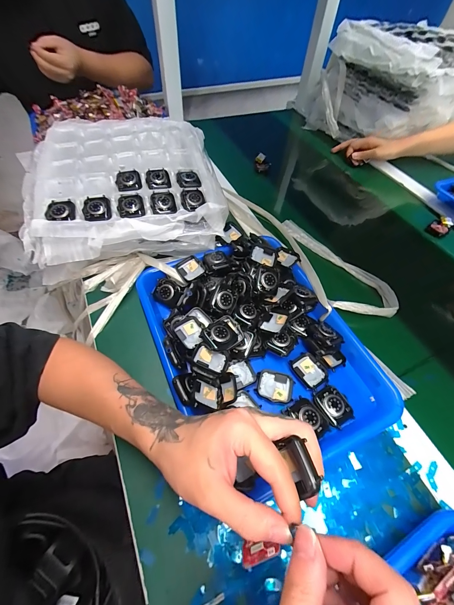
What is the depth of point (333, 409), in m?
0.322
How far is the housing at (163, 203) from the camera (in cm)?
42.5
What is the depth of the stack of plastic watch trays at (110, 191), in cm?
49.5
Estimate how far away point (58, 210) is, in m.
0.392
